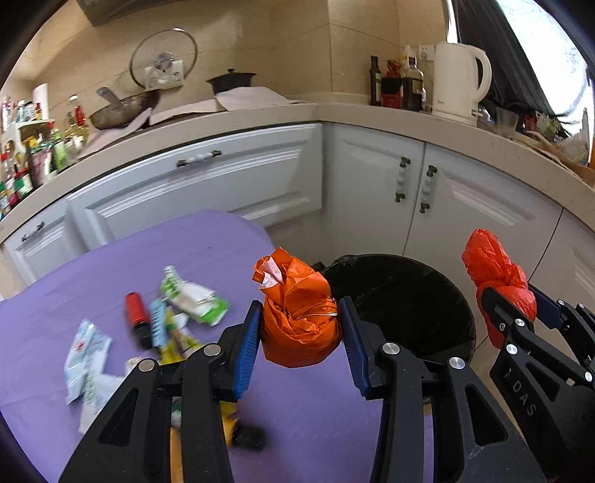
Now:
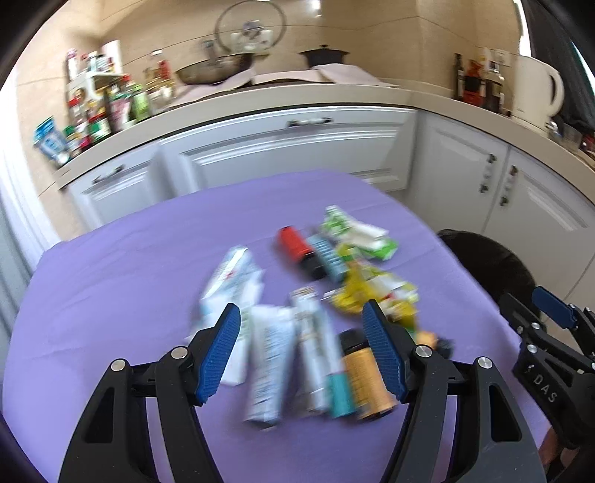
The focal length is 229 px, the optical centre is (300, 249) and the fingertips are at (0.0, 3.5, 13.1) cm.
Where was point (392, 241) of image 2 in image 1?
[221, 302]
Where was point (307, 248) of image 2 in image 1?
[142, 316]
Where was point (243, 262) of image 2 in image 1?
[93, 333]
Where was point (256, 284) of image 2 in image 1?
[106, 352]
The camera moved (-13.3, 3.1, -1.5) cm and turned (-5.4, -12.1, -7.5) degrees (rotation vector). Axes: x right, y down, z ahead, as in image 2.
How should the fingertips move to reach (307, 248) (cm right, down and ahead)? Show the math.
Same point in image 1: (142, 316)
Lens distortion: too large to triangulate
Depth by eye ≈ 23.1 cm
Right of the camera = (x - centre x) · depth / focal length = (307 - 300) · 23.1 / 229 = 0.7 cm
Down from the camera = (y - centre y) · depth / focal length = (248 - 249) · 23.1 / 229 = -0.1 cm
From the fingertips = (right, down, depth) - fingertips = (0.7, -0.1, 23.1) - (0.0, 3.5, 13.1) = (0.7, -3.6, 10.0) cm
Would the fingertips close on that exact spot? no
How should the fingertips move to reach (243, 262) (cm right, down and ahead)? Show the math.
Same point in image 1: (93, 333)
Lens distortion: too large to triangulate
Depth by eye ≈ 21.1 cm
Right of the camera = (x - centre x) · depth / focal length = (243 - 300) · 21.1 / 229 = -5.3 cm
Down from the camera = (y - centre y) · depth / focal length = (262 - 249) · 21.1 / 229 = 1.2 cm
From the fingertips = (right, down, depth) - fingertips = (-5.3, 1.2, 21.1) - (0.0, 3.5, 13.1) = (-5.3, -2.3, 8.0) cm
Would the fingertips close on that exact spot? no
